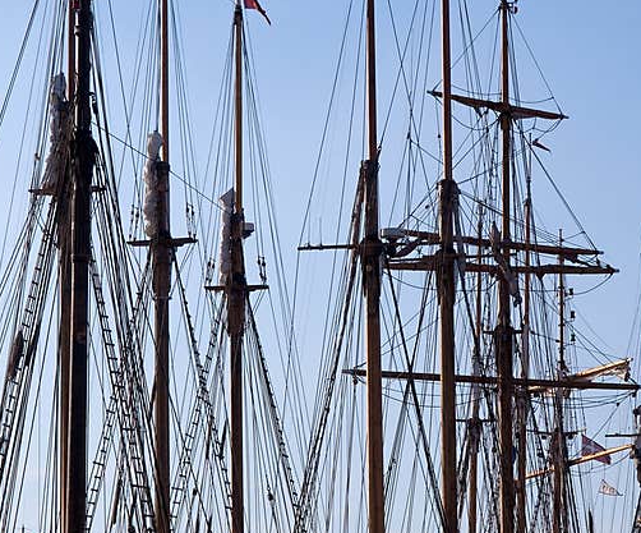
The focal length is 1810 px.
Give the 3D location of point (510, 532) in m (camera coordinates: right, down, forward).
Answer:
(6.52, 9.13, 62.27)

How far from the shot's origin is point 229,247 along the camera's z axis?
60.6 meters

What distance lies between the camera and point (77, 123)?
40.0 m

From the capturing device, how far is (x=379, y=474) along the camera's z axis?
171 ft

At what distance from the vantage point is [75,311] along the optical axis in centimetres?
3811

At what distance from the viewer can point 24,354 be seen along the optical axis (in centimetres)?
4059

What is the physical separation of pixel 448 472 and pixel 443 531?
193cm

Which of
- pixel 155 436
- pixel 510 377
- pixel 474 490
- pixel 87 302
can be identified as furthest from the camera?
pixel 474 490

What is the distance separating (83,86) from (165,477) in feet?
53.0

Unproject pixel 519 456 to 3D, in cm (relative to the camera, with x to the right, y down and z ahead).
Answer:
(807, 773, 7356)

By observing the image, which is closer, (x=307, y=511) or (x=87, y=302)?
(x=87, y=302)

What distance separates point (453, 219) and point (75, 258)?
65.9ft

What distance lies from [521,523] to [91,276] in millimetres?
35196

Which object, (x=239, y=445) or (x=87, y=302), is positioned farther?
(x=239, y=445)

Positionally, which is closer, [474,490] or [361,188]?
[361,188]

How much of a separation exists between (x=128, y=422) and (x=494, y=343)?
1172 inches

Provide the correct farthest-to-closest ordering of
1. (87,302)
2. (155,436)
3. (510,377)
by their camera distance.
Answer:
(510,377) → (155,436) → (87,302)

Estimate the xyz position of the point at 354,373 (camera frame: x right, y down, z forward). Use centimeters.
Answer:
(107, 337, 5695)

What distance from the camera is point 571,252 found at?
68539 mm

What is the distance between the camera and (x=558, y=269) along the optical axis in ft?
226

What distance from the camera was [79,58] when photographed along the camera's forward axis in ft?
133

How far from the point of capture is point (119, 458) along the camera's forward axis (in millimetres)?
49052

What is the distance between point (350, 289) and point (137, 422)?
1368cm
